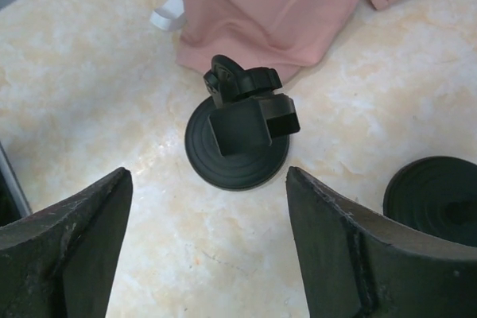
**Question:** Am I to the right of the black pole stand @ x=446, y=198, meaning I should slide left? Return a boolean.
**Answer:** false

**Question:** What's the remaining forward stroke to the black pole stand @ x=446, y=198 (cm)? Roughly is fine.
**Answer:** 7

